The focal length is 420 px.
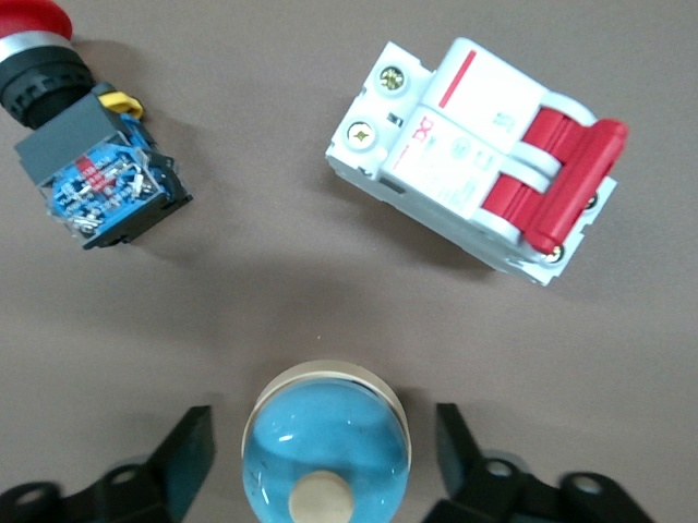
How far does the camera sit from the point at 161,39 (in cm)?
15.6

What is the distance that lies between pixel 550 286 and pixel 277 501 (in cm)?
12.5

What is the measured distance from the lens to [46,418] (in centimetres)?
16.7

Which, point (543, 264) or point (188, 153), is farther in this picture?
point (188, 153)

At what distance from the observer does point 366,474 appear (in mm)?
135

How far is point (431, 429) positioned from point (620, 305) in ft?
0.292

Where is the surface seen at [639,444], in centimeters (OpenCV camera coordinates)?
(11.6, 7.3, 16.8)

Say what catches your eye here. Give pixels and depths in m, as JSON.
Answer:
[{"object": "blue dome bell", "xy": [325, 449], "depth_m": 0.134}]

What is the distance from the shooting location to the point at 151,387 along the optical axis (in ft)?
0.547

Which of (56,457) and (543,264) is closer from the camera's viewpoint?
(543,264)

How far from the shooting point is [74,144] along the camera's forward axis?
5.18 inches

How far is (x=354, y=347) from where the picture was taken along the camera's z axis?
0.166 m

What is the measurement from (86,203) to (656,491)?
0.239 m

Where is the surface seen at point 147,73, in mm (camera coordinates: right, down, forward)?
(-76, -71, 157)

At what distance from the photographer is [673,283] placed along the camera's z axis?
0.163 meters

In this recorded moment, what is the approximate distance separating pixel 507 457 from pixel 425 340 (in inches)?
2.32

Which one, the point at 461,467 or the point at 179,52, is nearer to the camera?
the point at 461,467

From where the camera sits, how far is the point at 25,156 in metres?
0.132
